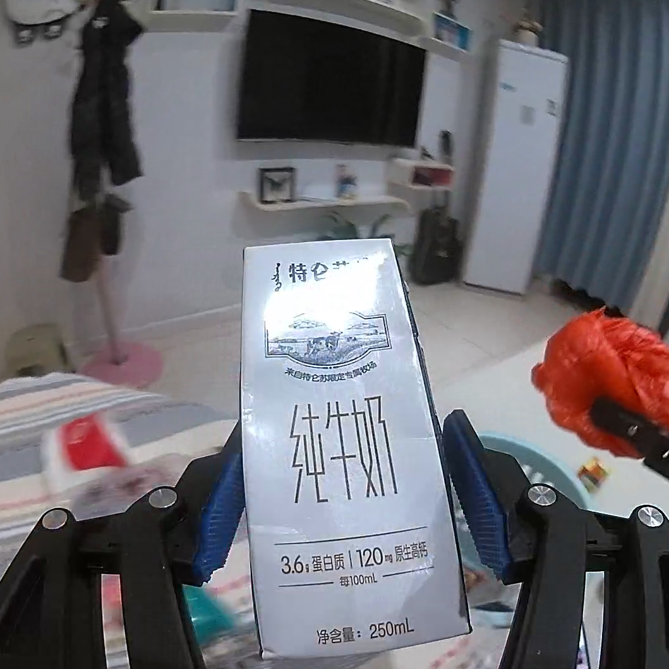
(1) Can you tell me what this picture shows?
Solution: A black gripper with blue pads holds a white carton of pure milk in a living room with a wall-mounted TV, a blue curtain and a striped cloth.
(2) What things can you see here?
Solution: Milk carton, gripper, red plastic bag, TV, wall shelves, white cabinet, suitcase, curtain, coat stand, striped cloth
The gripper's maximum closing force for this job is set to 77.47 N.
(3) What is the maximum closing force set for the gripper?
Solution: 77.47 N
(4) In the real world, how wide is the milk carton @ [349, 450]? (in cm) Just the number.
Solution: 5.4
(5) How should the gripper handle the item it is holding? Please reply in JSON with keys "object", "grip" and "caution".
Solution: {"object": "milk carton", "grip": "hold both sides evenly with gentle, steady pressure", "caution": "avoid squeezing hard, as the carton could dent or leak"}
